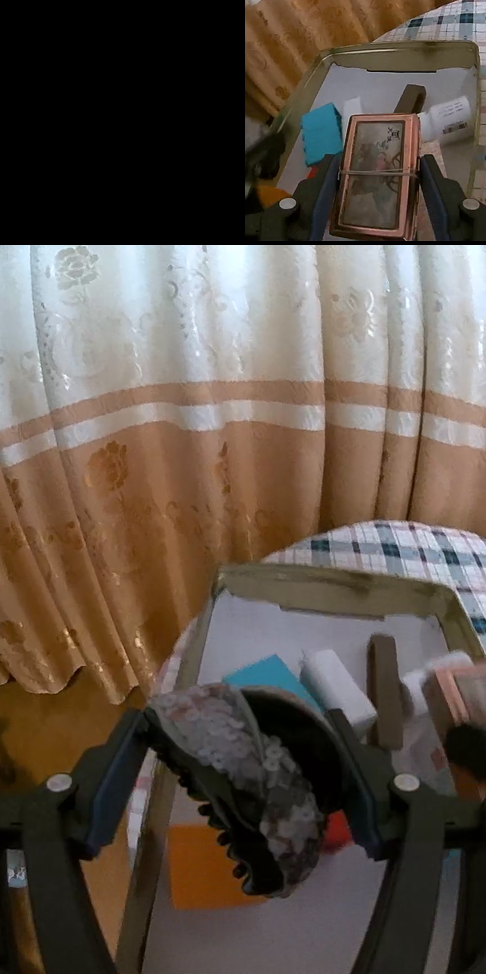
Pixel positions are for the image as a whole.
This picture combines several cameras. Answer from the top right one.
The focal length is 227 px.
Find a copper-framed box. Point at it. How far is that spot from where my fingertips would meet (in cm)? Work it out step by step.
Where the fingertips would meet: at (379, 163), depth ≈ 12.9 cm
Copper-framed box: at (376, 175), depth ≈ 11.1 cm
Forward = object depth - fingertip depth = 11.1 - 12.9 = -1.8 cm
Right of the fingertips ≈ -0.1 cm
Down from the fingertips ≈ 0.1 cm
Straight-line distance = √(forward² + right² + down²) = √((-1.8)² + (-0.1)² + 0.1²) = 1.8 cm
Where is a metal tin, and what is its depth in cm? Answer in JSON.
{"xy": [404, 48], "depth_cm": 25.2}
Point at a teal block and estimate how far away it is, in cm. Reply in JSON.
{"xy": [321, 133], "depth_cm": 21.3}
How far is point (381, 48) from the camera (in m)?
0.27
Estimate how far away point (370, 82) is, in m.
0.28
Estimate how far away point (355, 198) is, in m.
0.10
